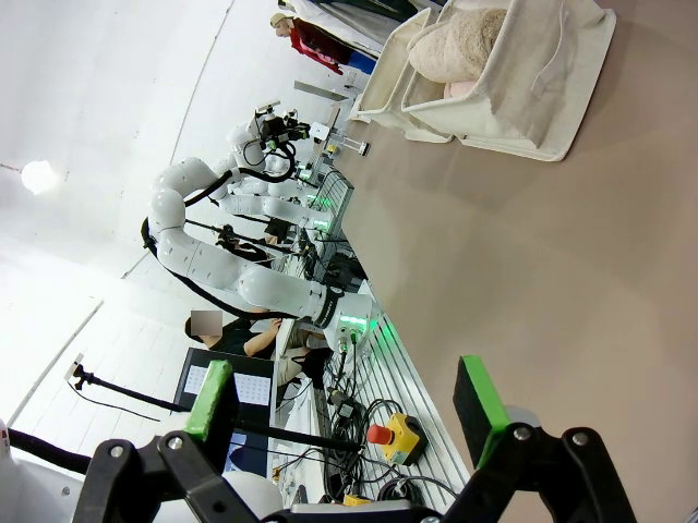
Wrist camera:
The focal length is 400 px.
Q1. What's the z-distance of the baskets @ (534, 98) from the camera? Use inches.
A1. 14.1 inches.

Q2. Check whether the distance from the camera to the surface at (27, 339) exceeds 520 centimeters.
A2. No.

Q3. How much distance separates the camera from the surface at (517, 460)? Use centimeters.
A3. 8.4 centimeters.

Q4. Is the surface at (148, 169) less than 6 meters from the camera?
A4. Yes.

